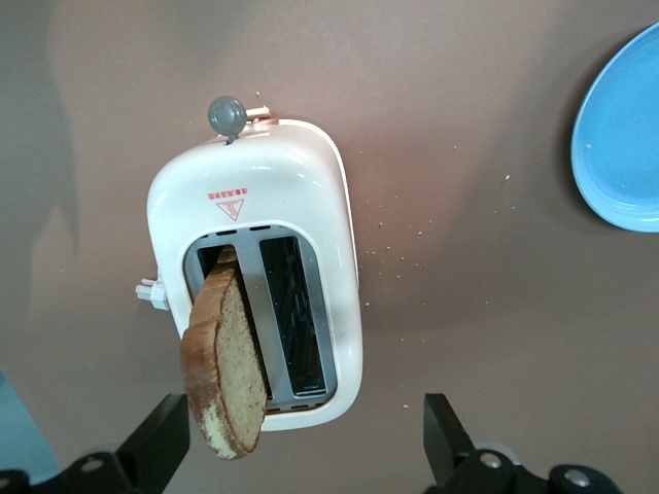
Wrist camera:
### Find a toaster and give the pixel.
column 258, row 237

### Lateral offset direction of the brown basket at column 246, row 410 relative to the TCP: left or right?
not in this picture

